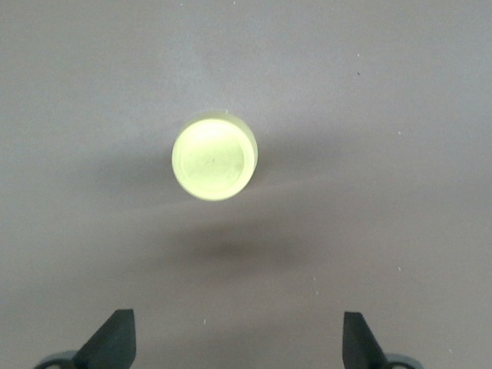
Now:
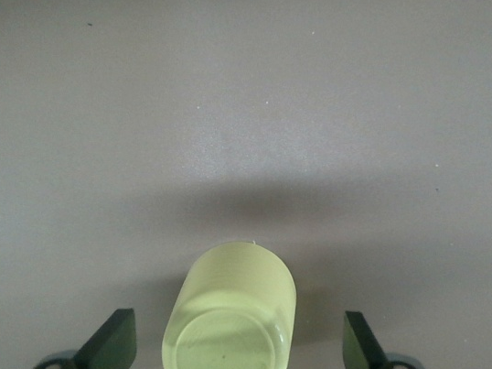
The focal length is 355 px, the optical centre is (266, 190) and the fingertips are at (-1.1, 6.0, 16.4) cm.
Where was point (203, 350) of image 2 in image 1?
[199, 156]
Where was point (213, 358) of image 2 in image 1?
[206, 161]
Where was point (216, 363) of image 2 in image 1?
[209, 165]
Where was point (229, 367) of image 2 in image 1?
[217, 167]
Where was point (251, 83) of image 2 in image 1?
out of view
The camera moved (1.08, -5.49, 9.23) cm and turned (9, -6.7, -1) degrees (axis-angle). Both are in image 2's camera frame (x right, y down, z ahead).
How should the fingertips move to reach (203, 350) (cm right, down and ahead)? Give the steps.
Match in image 1: (199, 156)
Lens distortion: small
Without the rotation = (199, 156) rotated by (-9, 6.7, 1) degrees = (242, 211)
Disparity in y = 211 - 350 = -139 px
Pixels from centre = 211 - 190 = 21 px
Depth = (focal length × move down - pixels from centre × move ahead) / disparity = (355 × (-5.49) - 21 × 9.23) / (-139) = (-1948.95 - 193.83) / (-139) = -2142.78 / (-139) = 15.4 cm
Right of the camera = (x - centre x) × depth / focal length = (203 - 266) × 15.4 / 355 = -2.7 cm
Down from the camera = (y - centre y) × depth / focal length = (350 - 190) × 15.4 / 355 = 6.9 cm
From the fingertips = (right, down, depth) - fingertips = (-2.7, 6.9, 15.4) - (-1.1, 6.0, 16.4) = (-1.6, 0.9, -1.0) cm
Between the fingers? yes
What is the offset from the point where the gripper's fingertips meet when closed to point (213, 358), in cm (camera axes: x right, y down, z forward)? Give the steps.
Match in image 1: (206, 161)
Lens distortion: small
Without the rotation = (206, 161) rotated by (-9, 6.7, 1) degrees = (248, 216)
Disparity in y = 216 - 358 = -142 px
Pixels from centre = 216 - 190 = 26 px
Depth = (focal length × move down - pixels from centre × move ahead) / disparity = (355 × (-5.49) - 26 × 9.23) / (-142) = (-1948.95 - 239.98) / (-142) = -2188.93 / (-142) = 15.4 cm
Right of the camera = (x - centre x) × depth / focal length = (213 - 266) × 15.4 / 355 = -2.3 cm
Down from the camera = (y - centre y) × depth / focal length = (358 - 190) × 15.4 / 355 = 7.3 cm
From the fingertips = (right, down, depth) - fingertips = (-2.3, 7.3, 15.4) - (-1.1, 6.0, 16.4) = (-1.2, 1.3, -1.0) cm
Between the fingers? maybe
